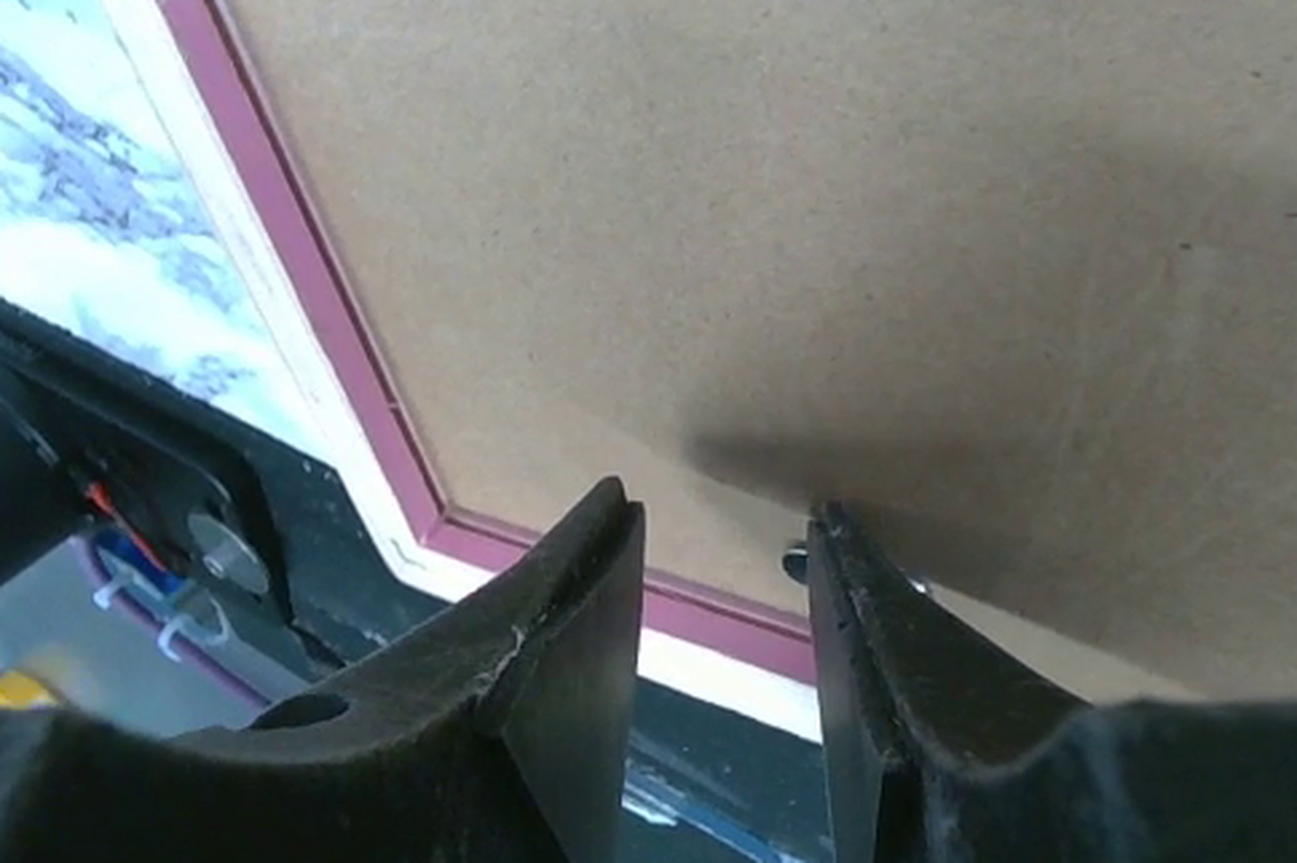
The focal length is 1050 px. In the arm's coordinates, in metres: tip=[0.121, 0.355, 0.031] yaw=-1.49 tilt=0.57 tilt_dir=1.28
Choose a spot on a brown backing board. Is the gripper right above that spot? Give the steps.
Brown backing board: at (1057, 148)
Going straight down, the gripper lands at: (755, 485)
Gap right in the picture ≈ 0.036 m
Gap up in the picture ≈ 0.061 m
Picture right, in the arm's axes = (cos(yaw), sin(yaw)) = (cos(-1.49), sin(-1.49)) = (0.081, -0.997)
Picture up, in the arm's axes = (-sin(yaw), cos(yaw)) = (0.997, 0.081)
Move = gap right · picture right + gap up · picture up = 0.036 · (0.081, -0.997) + 0.061 · (0.997, 0.081) = (0.064, -0.031) m
Target = tip + move = (0.121, 0.355) + (0.064, -0.031) = (0.185, 0.324) m
Distance to move = √(0.064² + (-0.031)²) = 0.071 m
Lined up (within 0.02 m)? 0.071 ≥ 0.02, so no
